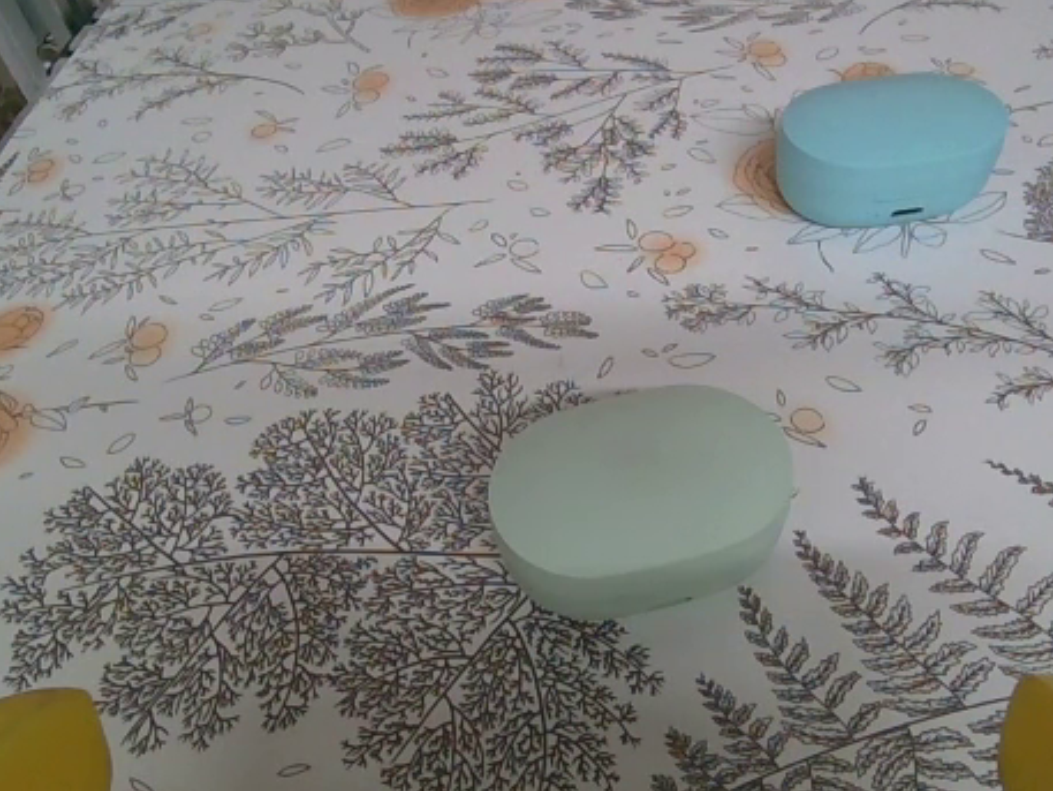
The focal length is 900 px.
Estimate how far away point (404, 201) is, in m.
0.276
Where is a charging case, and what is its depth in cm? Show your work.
Position in the image: (885, 151)
Endpoints: (777, 164), (1003, 136)
Apparent span = sqrt((1003 - 777)**2 + (164 - 136)**2) = 228 px
True span ~ 5.7 cm
Distance = focal length * true span / apparent span = 900 * 5.7 / 228 = 22.5 cm
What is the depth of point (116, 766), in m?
0.171
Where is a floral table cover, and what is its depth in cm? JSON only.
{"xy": [153, 453], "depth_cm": 22.1}
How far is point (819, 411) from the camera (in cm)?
20.8
